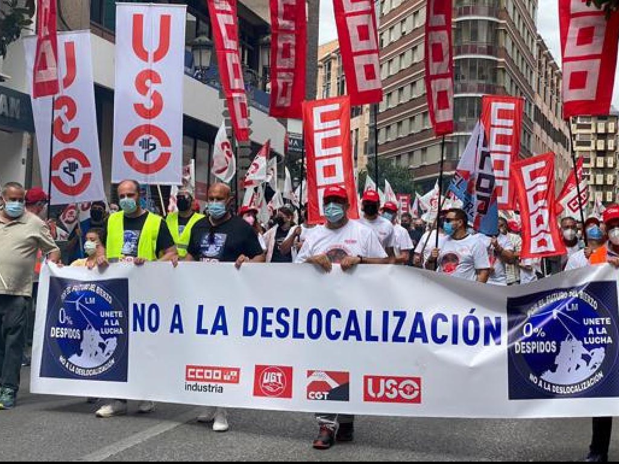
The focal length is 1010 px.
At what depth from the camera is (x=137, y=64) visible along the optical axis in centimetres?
1196

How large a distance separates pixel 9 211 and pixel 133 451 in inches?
119

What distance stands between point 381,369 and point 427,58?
6.43 metres

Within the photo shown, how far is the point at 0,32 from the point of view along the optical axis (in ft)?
37.7

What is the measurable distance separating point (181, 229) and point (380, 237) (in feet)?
7.13

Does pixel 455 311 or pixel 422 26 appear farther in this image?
pixel 422 26

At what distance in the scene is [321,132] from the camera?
41.9ft

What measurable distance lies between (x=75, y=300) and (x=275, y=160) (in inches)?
631

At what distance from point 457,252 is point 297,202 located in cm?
1408

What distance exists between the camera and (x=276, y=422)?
7758 millimetres

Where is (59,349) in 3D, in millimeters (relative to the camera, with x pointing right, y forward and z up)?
(-1989, 8026, -937)

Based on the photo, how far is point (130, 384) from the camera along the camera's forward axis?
7.72 metres

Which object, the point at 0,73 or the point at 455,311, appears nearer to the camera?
the point at 455,311

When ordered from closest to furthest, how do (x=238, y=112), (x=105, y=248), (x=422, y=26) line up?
(x=105, y=248)
(x=238, y=112)
(x=422, y=26)

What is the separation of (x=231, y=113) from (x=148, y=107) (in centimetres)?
311

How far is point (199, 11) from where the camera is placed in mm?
31471

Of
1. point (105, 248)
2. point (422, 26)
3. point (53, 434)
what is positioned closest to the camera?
point (53, 434)

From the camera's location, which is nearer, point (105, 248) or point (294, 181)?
point (105, 248)

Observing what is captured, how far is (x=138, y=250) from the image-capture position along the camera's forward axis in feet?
26.9

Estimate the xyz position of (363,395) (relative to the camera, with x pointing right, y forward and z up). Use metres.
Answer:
(0.38, 7.03, -1.13)

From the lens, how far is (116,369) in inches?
307

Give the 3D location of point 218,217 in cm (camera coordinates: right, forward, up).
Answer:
(-71, 789, 11)

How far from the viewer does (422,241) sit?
41.5ft
